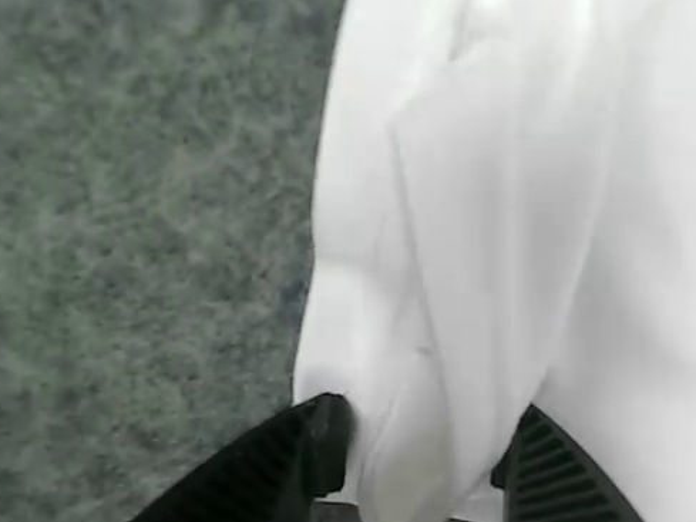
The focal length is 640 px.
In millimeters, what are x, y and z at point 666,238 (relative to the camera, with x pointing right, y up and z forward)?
(57, 4, 114)

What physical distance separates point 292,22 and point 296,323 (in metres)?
0.047

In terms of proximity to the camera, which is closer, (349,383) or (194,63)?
(194,63)

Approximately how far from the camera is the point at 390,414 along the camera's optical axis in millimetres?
117

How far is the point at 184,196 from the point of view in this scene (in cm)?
10.0

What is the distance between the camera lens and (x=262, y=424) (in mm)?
110

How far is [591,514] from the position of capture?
88mm

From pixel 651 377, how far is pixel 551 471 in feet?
0.128

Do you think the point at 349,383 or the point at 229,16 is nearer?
the point at 229,16

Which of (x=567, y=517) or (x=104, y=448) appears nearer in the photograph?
(x=567, y=517)

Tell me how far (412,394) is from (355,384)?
11mm

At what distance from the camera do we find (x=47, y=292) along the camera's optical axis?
0.332 ft

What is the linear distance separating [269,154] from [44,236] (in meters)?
0.035

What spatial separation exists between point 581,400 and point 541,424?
0.019 meters

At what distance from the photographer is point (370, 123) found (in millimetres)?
101

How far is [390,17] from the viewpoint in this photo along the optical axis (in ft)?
0.315

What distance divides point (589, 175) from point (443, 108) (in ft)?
0.094

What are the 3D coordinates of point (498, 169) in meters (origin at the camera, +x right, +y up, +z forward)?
(0.025, 0.015, 0.105)

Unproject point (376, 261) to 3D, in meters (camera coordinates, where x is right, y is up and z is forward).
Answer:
(0.005, 0.000, 0.108)

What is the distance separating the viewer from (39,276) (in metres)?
0.100

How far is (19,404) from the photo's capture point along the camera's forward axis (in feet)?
0.348
